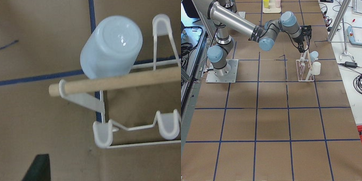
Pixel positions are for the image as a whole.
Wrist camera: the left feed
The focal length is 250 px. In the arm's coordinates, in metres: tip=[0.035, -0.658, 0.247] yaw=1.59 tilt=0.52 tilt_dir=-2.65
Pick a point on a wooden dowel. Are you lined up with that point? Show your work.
Wooden dowel: pixel (164, 78)
Where the gripper would land: (157, 158)
Gap right in the image ≈ 0.028 m
Gap up in the image ≈ 0.073 m
Image right, in the arm's axes = (cos(yaw), sin(yaw)) = (cos(1.59), sin(1.59)) = (-0.019, 1.000)
Image up, in the arm's axes = (-sin(yaw), cos(yaw)) = (-1.000, -0.019)
Move = gap right × image right + gap up × image up = 0.028 × (-0.019, 1.000) + 0.073 × (-1.000, -0.019) = (-0.074, 0.027) m
New position = tip + move = (0.035, -0.658) + (-0.074, 0.027) = (-0.039, -0.631) m
Distance to move = √((-0.074)² + 0.027²) = 0.079 m
Lined up (within 0.02 m)? 0.079 ≥ 0.02, so no
